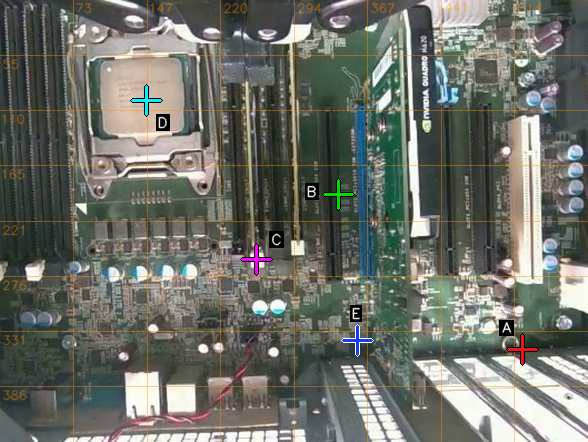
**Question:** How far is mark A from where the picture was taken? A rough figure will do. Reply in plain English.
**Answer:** About 0.24 m.

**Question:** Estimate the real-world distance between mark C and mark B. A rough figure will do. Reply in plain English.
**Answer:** Approximately 0.06 m.

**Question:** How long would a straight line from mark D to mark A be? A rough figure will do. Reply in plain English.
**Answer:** Approximately 0.24 m.

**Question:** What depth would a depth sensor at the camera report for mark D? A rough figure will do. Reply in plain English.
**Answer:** About 0.23 m from the camera.

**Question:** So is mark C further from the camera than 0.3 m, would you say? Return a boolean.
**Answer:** False

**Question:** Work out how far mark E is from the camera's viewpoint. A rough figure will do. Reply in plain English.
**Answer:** Depth: 0.24 m.

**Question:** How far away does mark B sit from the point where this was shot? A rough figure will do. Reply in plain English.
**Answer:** 0.24 m or so.

